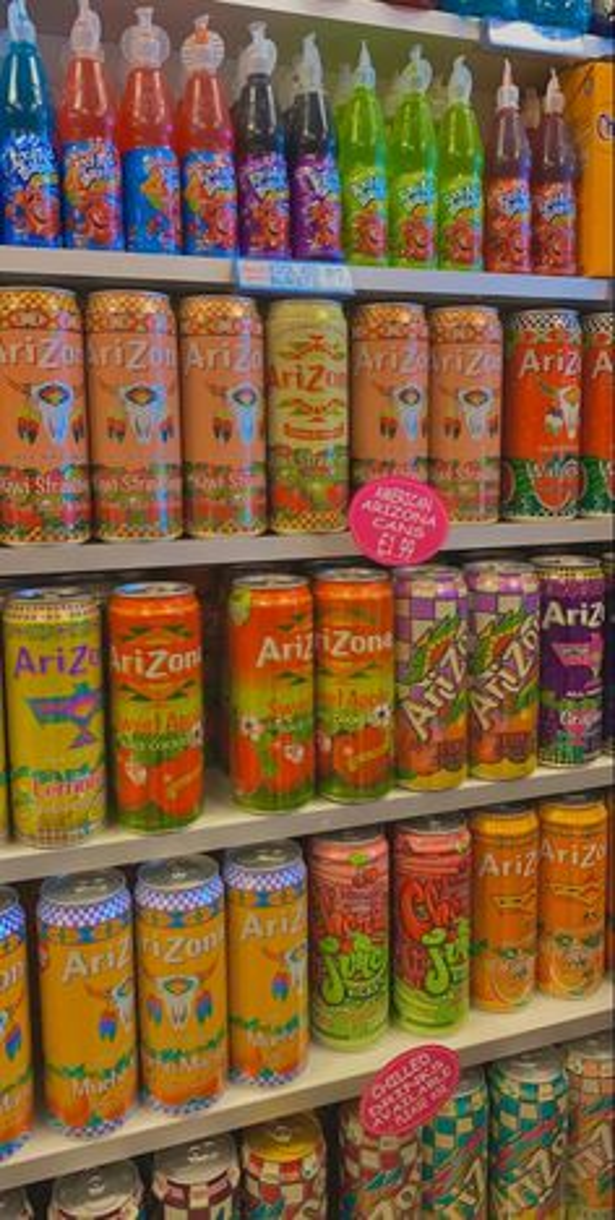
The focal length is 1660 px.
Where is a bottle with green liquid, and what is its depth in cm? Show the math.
Location: (363, 170)
Edge pixels: (363, 43), (366, 261)
Apparent span = sqrt((366 - 363)^2 + (261 - 43)^2) = 218 px
Physical span: about 18.0 cm
Depth = focal length * physical span / apparent span = 1660 * 18.0 / 218 = 137.1 cm
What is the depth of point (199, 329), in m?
1.319
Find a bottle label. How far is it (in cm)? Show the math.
Location: (92, 196)
Edge pixels: (89, 142), (95, 248)
Apparent span = sqrt((95 - 89)^2 + (248 - 142)^2) = 106 px
Physical span: about 8.3 cm
Depth = focal length * physical span / apparent span = 1660 * 8.3 / 106 = 130.0 cm
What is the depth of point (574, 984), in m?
1.520
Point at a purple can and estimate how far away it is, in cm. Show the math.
Location: (572, 658)
Edge pixels: (569, 765), (572, 556)
Apparent span = sqrt((572 - 569)^2 + (765 - 556)^2) = 209 px
Physical span: about 18.3 cm
Depth = focal length * physical span / apparent span = 1660 * 18.3 / 209 = 145.3 cm
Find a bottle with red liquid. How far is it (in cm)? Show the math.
Location: (207, 149)
Edge pixels: (201, 16), (212, 254)
Apparent span = sqrt((212 - 201)^2 + (254 - 16)^2) = 238 px
Physical span: about 18.8 cm
Depth = focal length * physical span / apparent span = 1660 * 18.8 / 238 = 131.1 cm
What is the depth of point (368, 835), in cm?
142.8
